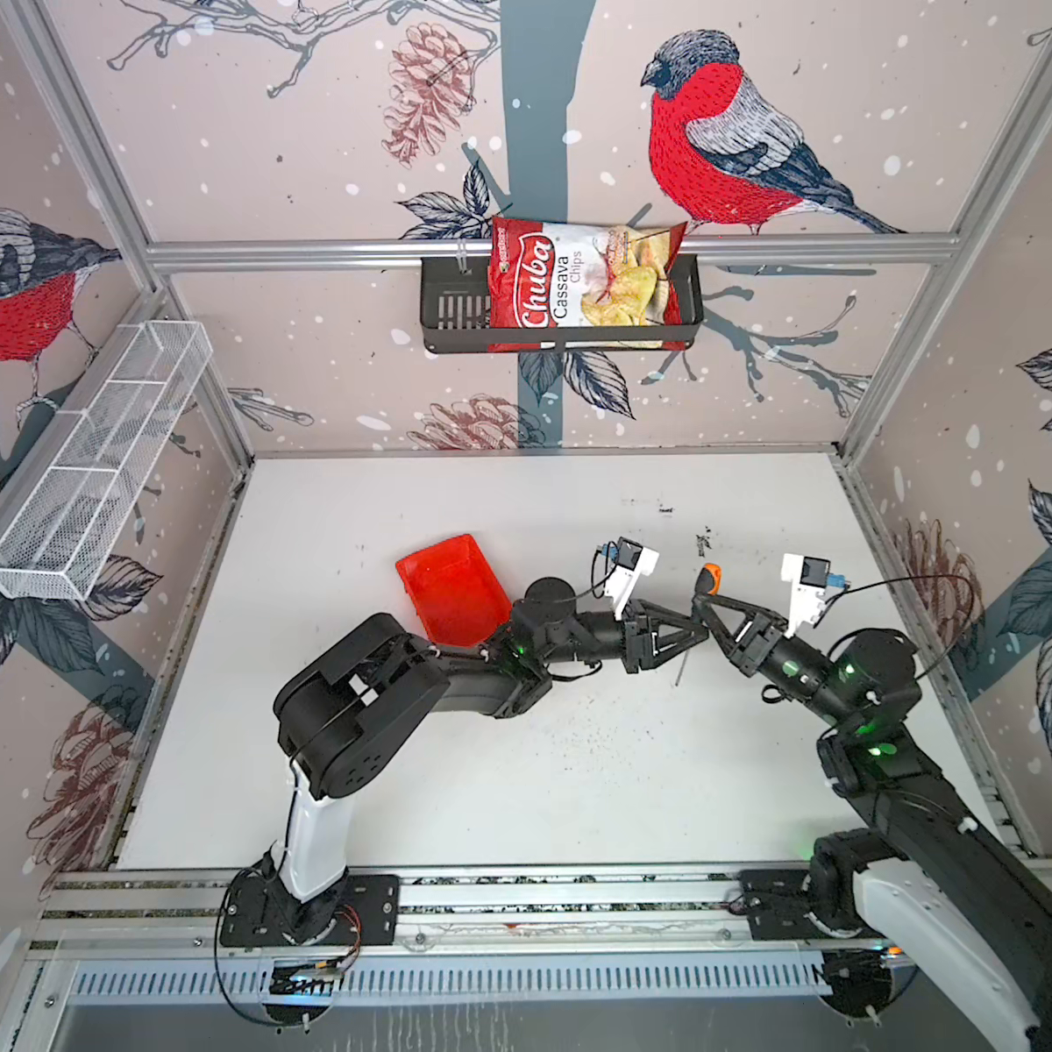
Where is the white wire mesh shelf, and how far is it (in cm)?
(112, 436), 82.7 cm
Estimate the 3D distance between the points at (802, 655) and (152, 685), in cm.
92.7
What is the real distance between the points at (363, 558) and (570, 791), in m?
0.50
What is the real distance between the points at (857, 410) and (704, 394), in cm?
29.3
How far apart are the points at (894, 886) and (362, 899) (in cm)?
57.0
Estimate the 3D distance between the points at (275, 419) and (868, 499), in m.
1.14
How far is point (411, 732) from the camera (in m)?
0.53
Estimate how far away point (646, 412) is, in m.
1.22
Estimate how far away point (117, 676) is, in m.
0.90
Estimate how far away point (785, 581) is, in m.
0.70
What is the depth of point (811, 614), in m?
0.69
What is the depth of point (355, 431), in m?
1.24
